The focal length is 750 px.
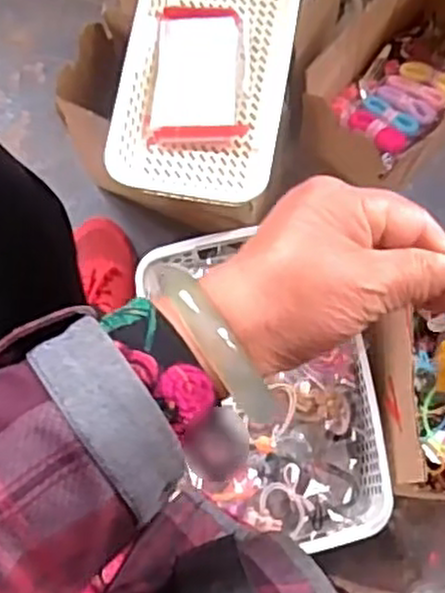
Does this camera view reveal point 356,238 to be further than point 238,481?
No

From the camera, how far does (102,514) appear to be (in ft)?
0.931

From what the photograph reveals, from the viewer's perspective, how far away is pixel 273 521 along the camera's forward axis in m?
0.677

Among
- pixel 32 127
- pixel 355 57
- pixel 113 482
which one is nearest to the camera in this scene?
pixel 113 482

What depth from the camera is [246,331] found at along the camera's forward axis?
0.284m

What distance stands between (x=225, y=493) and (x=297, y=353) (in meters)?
0.420

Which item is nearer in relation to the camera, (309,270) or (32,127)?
(309,270)

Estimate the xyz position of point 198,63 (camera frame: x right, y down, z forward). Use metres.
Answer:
(-0.020, -0.200, 0.649)

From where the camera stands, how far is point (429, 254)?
1.012ft

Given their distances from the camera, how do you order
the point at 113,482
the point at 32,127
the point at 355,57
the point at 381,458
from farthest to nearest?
the point at 32,127, the point at 355,57, the point at 381,458, the point at 113,482

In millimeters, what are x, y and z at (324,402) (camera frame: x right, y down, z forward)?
(94, 97, 687)

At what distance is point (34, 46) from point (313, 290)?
2.346 feet

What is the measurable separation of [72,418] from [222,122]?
1.361 ft

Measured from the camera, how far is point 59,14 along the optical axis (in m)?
0.894

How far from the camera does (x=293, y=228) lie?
0.955ft

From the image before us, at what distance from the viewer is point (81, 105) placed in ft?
2.263

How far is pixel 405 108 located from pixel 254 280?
52.0 cm

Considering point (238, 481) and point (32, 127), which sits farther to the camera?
point (32, 127)

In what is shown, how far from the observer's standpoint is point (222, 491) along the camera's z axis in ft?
2.234

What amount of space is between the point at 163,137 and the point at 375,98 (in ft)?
0.829

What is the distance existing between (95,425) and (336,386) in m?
0.446

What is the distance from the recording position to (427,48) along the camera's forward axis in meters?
0.785

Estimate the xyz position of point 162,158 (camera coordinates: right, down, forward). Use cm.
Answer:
(-5.0, -11.6, 63.5)
